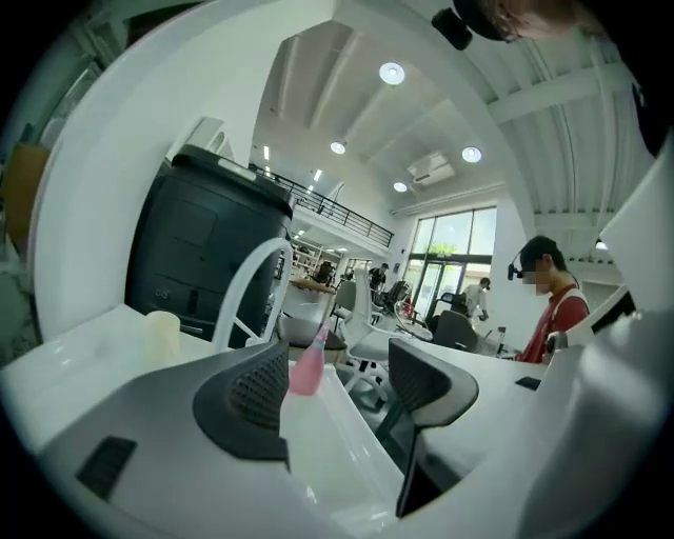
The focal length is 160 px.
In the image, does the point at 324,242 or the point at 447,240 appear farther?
the point at 324,242

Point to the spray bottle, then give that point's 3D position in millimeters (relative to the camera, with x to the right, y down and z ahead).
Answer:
(309,366), at (-75, 259, 371)

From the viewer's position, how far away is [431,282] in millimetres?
5127

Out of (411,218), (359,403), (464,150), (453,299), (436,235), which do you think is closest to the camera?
(359,403)

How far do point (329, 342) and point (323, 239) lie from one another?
5.907 m

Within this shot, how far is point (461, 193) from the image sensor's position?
4.007 meters

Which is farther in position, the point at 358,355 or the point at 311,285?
the point at 311,285

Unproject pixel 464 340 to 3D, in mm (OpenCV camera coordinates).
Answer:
(1066, 616, 1061)

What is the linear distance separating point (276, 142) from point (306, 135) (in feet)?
3.705

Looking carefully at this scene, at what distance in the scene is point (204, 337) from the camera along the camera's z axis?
1.498ft

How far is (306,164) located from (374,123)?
110.65 inches

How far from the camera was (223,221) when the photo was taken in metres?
0.456

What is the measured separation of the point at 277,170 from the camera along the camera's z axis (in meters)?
5.317

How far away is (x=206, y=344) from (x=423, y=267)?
6280mm

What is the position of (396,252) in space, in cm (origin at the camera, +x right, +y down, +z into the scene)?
(256.8, -68.2, 675.0)

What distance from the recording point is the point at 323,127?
4475 millimetres

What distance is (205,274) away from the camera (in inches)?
17.47

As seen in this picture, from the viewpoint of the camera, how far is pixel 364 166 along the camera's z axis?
225.92 inches
